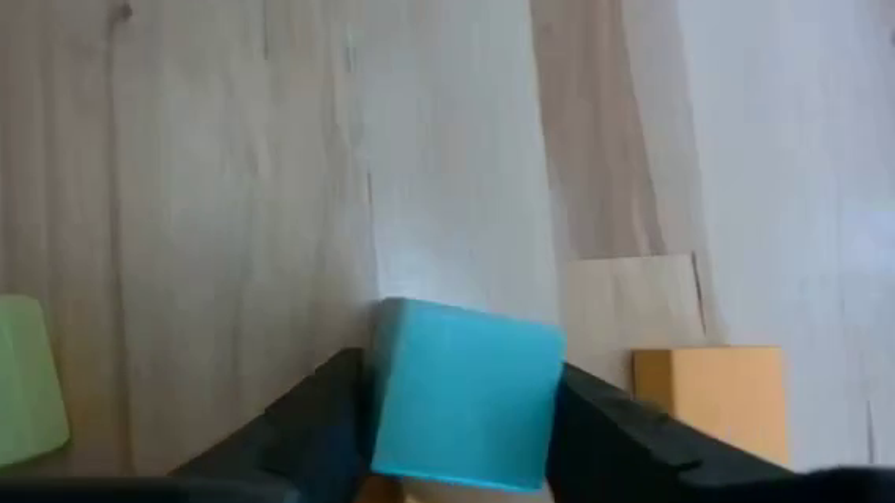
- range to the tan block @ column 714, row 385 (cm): 11.2
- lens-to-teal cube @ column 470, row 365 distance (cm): 8.6
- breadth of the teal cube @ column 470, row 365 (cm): 3.1
